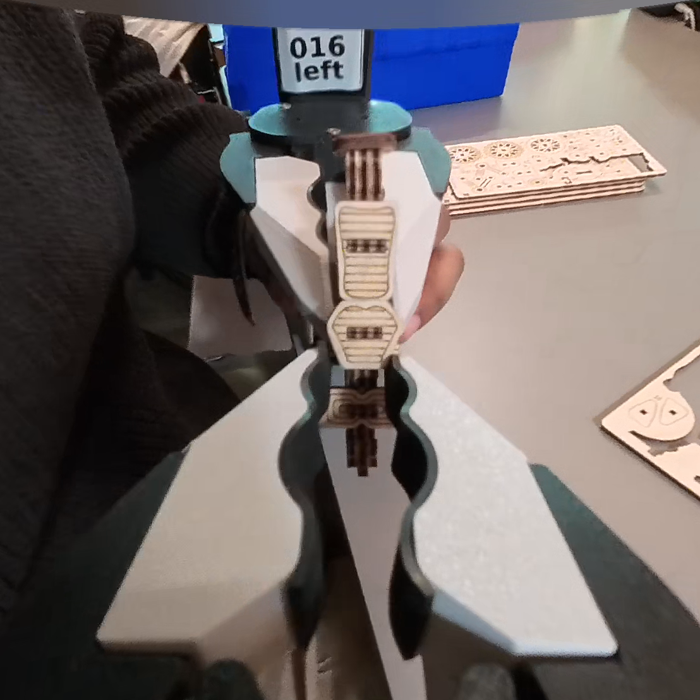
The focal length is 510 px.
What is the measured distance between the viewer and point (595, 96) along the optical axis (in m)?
0.555

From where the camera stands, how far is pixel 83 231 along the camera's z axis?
0.602ft

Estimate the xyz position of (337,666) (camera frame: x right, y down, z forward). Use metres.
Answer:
(-0.005, 0.127, 0.191)

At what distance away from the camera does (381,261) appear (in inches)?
5.20

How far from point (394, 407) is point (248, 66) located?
0.478m

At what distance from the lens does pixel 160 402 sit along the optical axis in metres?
0.246

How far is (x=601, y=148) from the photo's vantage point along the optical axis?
0.448 meters

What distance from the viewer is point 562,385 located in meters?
0.281

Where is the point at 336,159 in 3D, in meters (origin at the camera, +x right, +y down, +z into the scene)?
(-0.005, -0.081, 0.232)

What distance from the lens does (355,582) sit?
8.48 inches

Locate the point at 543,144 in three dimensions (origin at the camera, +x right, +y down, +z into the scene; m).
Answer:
(0.171, -0.175, 0.463)

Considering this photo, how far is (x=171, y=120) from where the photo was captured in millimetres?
327

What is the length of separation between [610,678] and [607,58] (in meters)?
0.739

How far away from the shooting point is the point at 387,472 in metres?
0.251
